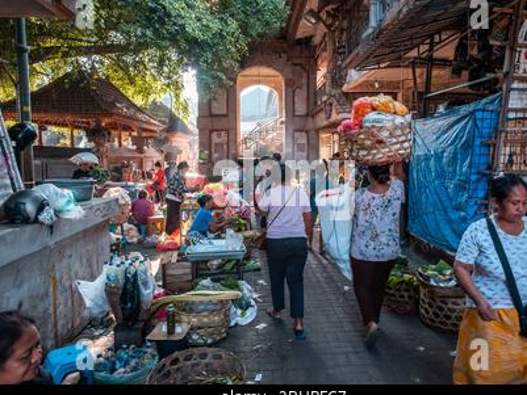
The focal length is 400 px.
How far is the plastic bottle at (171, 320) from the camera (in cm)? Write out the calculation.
Endpoints: (170, 304), (171, 335)
Real size ≈ 30.5 cm
Size in pixels = sqrt((171 - 170)^2 + (335 - 304)^2) = 31 px
Distance from the camera = focal length * real size / size in pixels = 400 * 30.5 / 31 = 393.5 cm
